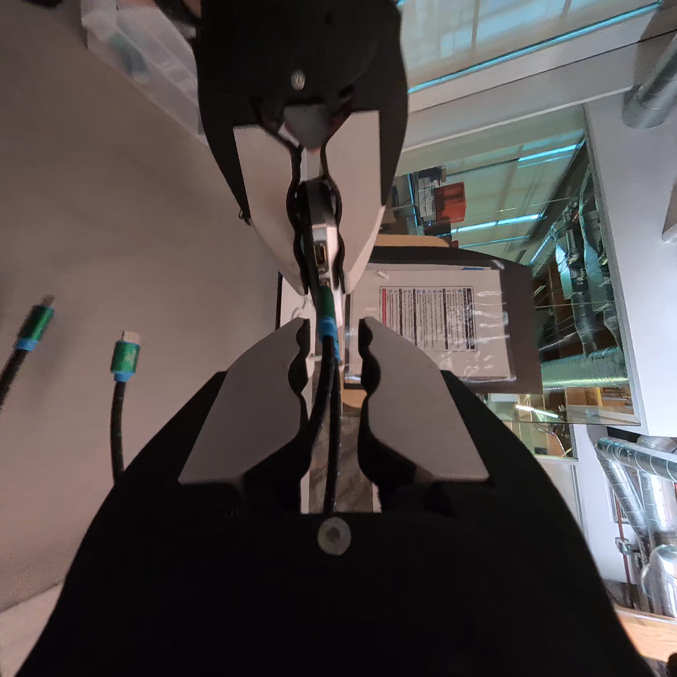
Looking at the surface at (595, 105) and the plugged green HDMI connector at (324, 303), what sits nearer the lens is the plugged green HDMI connector at (324, 303).
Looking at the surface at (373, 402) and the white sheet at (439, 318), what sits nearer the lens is the surface at (373, 402).
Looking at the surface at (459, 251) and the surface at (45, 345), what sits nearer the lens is the surface at (45, 345).
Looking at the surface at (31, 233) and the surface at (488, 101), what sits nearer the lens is the surface at (31, 233).
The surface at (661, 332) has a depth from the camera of 215.0 cm.
